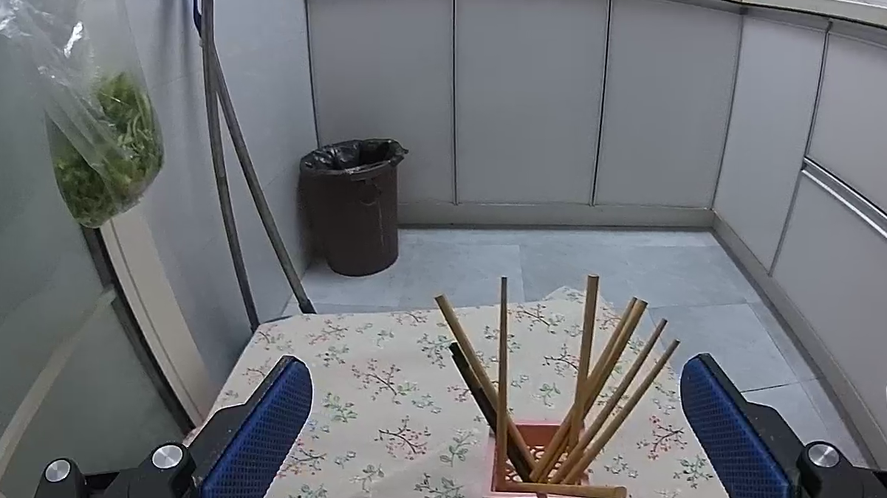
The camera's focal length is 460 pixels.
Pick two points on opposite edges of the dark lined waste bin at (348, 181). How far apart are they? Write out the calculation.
Actual size ≈ 36.1 cm
Edge pixels: (345, 274), (354, 140)
Size in the image = √((354 - 345)² + (274 - 140)²) = 134 px
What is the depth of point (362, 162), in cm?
117.8
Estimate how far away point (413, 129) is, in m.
1.214
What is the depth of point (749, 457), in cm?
7.0
